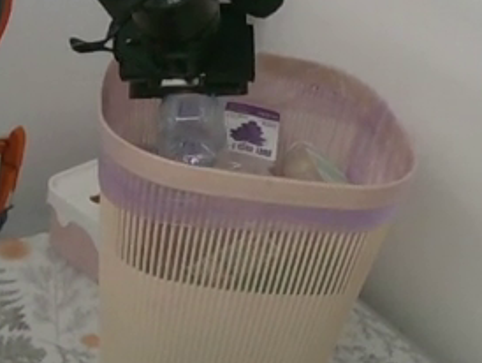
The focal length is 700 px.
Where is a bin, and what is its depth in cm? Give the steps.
Location: (231, 270)
Edge pixels: (101, 252), (377, 252)
Size in the image = 377 - 101 = 276 px
Real size ≈ 21.2 cm
Depth = focal length · real size / size in the image = 700 · 21.2 / 276 = 53.8 cm
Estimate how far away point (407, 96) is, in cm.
80.9
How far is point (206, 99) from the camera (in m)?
0.528
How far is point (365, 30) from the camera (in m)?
0.842
